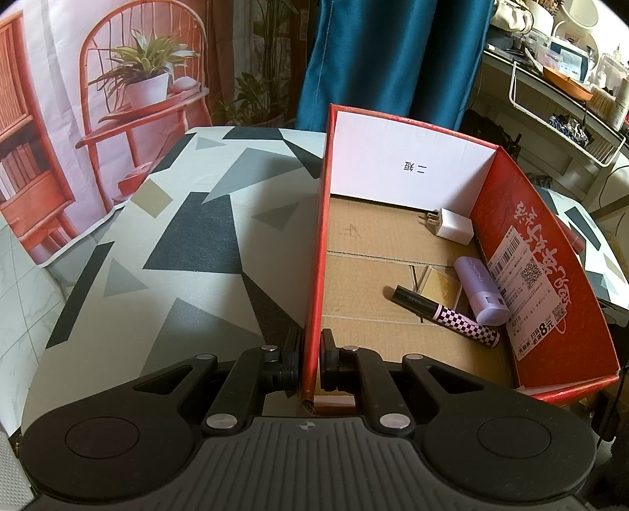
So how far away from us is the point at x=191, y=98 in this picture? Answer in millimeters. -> The point at x=191, y=98 sits about 782 mm away.
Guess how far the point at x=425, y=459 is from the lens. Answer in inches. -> Depth: 2 in.
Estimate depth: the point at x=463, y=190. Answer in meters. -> The camera is 0.35 m from the point at x=463, y=190.
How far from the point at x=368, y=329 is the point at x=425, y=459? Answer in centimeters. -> The distance is about 22 cm.
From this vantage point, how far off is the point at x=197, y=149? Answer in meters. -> About 0.45 m.
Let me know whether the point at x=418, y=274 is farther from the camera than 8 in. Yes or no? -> yes
